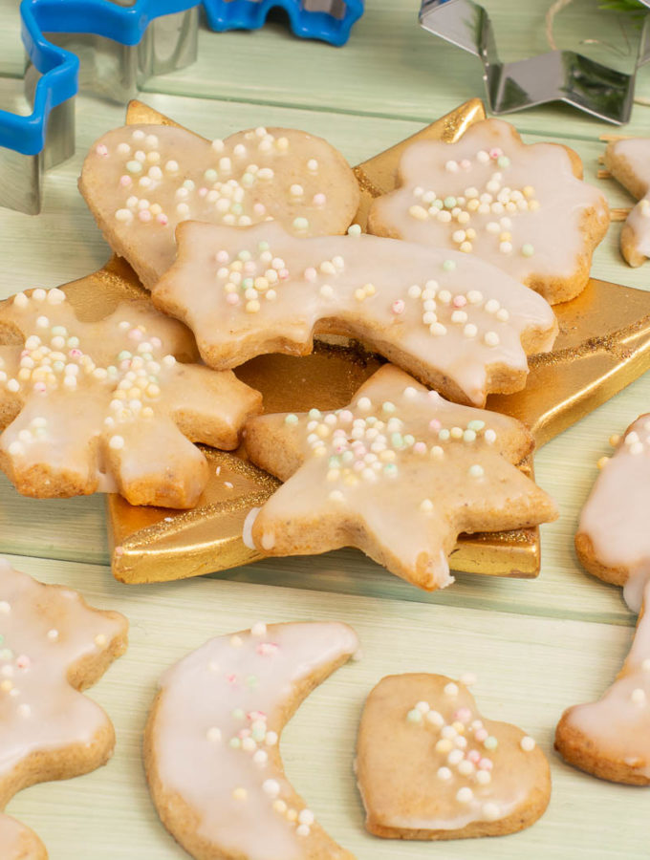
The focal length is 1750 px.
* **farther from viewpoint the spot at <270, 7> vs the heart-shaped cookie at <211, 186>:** spot at <270, 7>
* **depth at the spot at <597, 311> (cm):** 38.6
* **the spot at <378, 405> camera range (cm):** 35.1
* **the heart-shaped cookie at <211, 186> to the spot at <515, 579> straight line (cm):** 11.2
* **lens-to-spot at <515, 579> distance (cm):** 35.0
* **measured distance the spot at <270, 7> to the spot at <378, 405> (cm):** 17.3
